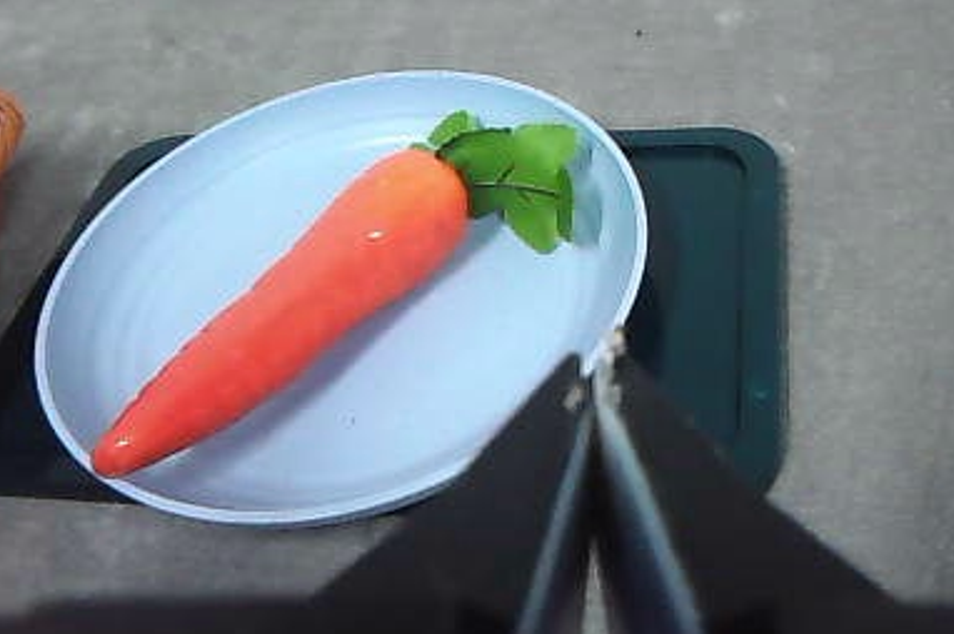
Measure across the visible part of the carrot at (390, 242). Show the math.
Real span: about 14.9 cm
Edges: (161, 368), (575, 141)
Span in the image = sqrt((575 - 161)^2 + (368 - 141)^2) = 472 px
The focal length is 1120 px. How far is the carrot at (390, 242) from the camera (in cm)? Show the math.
Depth = focal length * real span / span in the image = 1120 * 14.9 / 472 = 35.4 cm
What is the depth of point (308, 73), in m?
0.505
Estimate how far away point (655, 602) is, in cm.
9.0
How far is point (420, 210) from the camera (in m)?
0.365
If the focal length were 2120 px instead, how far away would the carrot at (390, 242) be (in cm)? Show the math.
Depth = focal length * real span / span in the image = 2120 * 14.9 / 472 = 66.9 cm
